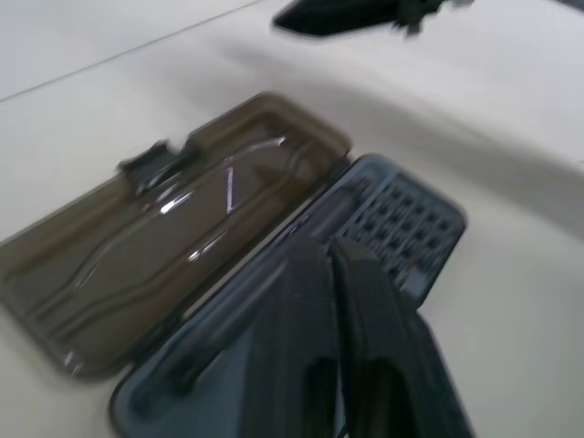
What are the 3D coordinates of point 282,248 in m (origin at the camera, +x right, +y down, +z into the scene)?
(-0.004, 0.013, 0.187)

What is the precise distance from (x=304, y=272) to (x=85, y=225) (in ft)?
0.512

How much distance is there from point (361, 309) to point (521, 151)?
302 millimetres

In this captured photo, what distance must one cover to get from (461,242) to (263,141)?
14.2cm

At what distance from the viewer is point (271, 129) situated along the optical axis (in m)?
0.250

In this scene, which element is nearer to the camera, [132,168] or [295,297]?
[295,297]

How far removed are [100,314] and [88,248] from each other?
0.124 ft

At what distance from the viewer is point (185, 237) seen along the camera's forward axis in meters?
0.188

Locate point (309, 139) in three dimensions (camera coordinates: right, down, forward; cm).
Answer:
(1.3, -5.9, 25.1)

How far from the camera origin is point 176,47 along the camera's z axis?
30.3 centimetres

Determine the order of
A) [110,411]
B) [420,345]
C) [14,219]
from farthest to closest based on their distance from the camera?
1. [14,219]
2. [110,411]
3. [420,345]

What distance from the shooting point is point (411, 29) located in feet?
0.713

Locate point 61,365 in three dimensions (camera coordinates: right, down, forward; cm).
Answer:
(-9.4, 5.8, 14.6)

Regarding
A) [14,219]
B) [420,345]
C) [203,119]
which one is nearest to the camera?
[420,345]

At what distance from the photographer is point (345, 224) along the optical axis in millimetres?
201

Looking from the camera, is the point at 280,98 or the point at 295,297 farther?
the point at 280,98

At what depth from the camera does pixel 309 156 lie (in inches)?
9.45

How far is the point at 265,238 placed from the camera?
0.201 meters

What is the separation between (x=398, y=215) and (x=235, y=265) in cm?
9.8

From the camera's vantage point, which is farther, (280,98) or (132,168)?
(280,98)

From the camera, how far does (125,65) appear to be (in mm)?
278

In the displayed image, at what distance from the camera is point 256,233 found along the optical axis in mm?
199

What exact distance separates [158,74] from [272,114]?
99mm
